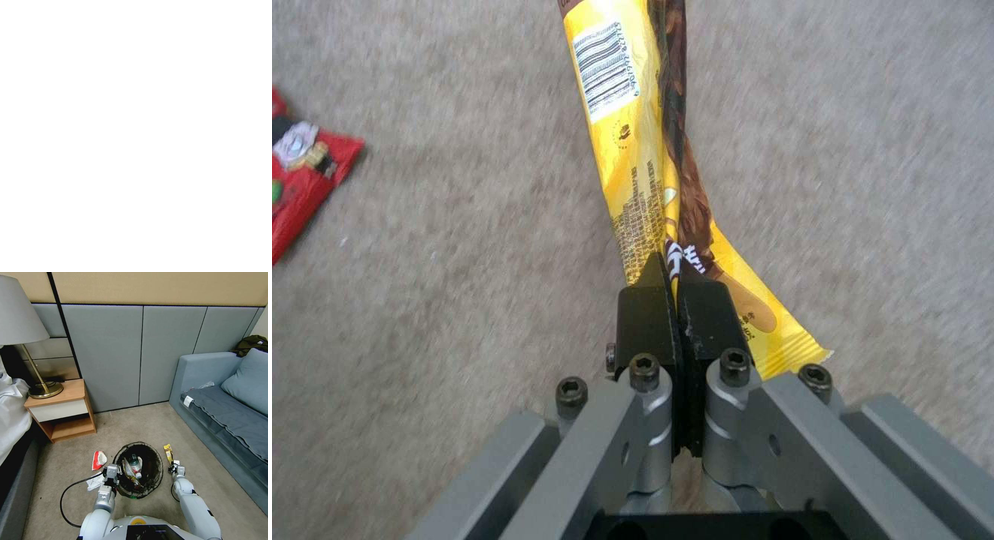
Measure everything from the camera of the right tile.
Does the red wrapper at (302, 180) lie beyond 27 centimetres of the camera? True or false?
false

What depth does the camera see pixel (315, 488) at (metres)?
about 0.130 metres

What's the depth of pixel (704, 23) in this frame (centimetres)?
about 21.3 centimetres

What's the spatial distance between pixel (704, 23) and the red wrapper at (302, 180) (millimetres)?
about 209 millimetres

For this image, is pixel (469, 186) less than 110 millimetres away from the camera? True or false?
false

